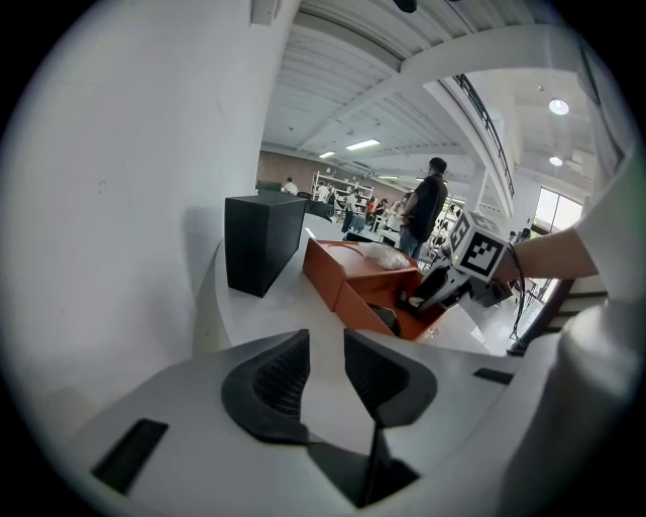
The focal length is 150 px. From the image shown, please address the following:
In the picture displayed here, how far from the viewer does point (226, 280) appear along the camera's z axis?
253 millimetres

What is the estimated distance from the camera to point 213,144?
0.717ft

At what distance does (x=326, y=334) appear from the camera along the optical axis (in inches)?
8.02

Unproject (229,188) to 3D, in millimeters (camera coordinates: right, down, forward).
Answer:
(-310, -230, 432)

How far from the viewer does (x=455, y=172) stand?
2.925 meters

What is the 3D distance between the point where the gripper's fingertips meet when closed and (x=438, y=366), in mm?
77

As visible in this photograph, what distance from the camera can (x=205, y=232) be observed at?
10.19 inches

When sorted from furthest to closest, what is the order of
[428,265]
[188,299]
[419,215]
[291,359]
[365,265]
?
[428,265], [419,215], [365,265], [188,299], [291,359]

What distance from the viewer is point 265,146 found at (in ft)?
13.462

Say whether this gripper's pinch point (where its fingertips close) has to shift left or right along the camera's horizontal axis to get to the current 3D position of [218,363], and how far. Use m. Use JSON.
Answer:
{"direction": "left", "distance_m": 0.056}

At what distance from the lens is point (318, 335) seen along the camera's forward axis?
0.199m

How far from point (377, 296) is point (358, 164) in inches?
199.45

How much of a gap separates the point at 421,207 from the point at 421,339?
5.032 ft

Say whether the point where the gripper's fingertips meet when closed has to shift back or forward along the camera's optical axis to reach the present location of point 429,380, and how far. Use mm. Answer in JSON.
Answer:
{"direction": "back", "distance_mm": 72}

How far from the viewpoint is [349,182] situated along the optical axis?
437.5 cm

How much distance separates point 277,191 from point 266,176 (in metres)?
1.467

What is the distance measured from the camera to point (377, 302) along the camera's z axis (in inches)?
11.40

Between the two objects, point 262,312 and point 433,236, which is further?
point 433,236

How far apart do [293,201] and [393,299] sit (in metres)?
0.290

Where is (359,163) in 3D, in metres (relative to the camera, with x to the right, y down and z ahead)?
(1.116, -2.936, 4.212)

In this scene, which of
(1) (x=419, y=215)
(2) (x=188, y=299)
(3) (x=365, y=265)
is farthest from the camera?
(1) (x=419, y=215)

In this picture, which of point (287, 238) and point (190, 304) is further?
point (287, 238)

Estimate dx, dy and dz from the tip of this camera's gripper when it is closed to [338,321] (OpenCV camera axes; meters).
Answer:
(0.016, 0.048, 0.122)

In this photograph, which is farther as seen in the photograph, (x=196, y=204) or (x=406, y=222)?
(x=406, y=222)

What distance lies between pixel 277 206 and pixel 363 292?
0.724 ft

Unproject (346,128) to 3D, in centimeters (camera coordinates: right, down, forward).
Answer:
(51.4, -289.2, 279.4)

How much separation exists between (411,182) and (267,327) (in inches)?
210.78
